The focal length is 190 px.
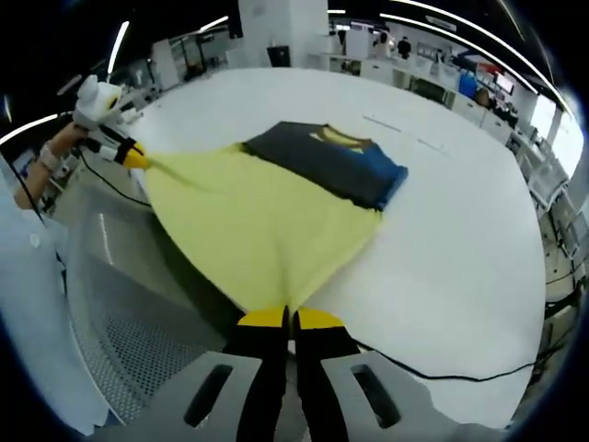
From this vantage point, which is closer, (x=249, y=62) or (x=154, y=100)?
(x=249, y=62)

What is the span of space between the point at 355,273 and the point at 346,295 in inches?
1.21

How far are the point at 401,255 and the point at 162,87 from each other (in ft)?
21.134

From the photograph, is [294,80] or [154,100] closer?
[294,80]

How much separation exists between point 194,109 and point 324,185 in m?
0.757

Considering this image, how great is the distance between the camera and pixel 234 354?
63mm

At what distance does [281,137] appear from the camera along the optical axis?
16.22 inches

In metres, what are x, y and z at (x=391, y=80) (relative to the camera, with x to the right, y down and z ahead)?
(1.170, -1.640, 1.612)

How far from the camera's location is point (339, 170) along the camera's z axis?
32.3cm

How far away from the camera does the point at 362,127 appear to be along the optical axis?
0.456 m

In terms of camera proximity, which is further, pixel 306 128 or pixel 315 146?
pixel 306 128

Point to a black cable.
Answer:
[445, 376]

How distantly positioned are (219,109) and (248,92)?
20.0 cm

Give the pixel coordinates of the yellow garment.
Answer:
(259, 221)

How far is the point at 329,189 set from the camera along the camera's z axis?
29.4 cm

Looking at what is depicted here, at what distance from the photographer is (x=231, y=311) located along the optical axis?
212 millimetres

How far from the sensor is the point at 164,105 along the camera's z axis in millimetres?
900

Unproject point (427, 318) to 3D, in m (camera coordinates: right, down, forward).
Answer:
(0.175, 0.125, 0.183)

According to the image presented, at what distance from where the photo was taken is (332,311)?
0.207 m
